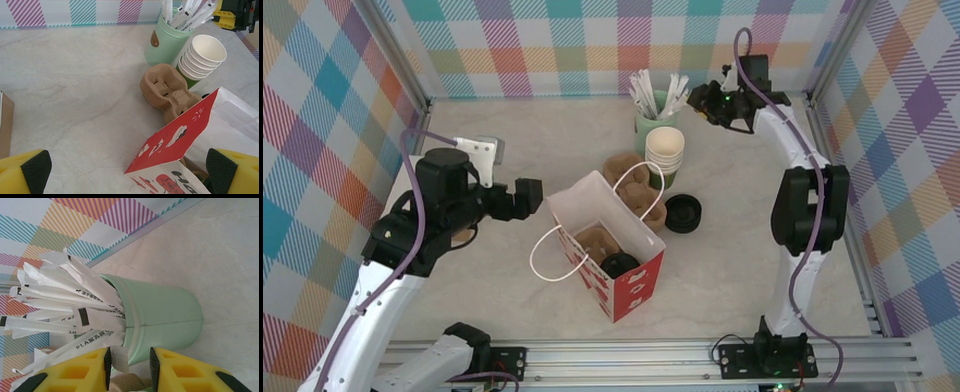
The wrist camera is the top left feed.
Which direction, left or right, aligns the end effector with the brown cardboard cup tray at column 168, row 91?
right
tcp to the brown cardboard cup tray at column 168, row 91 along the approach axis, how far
33.9 centimetres
